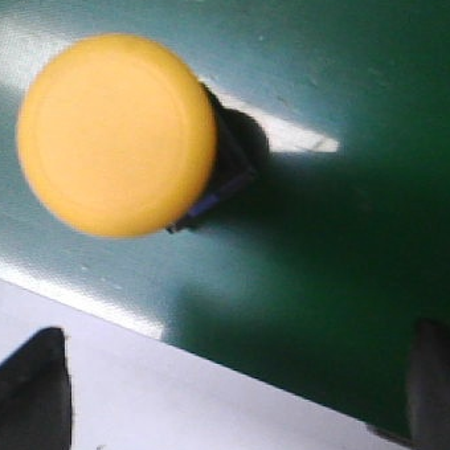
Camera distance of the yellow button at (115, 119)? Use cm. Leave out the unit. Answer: 11.1
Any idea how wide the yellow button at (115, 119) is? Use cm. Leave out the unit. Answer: 3.5
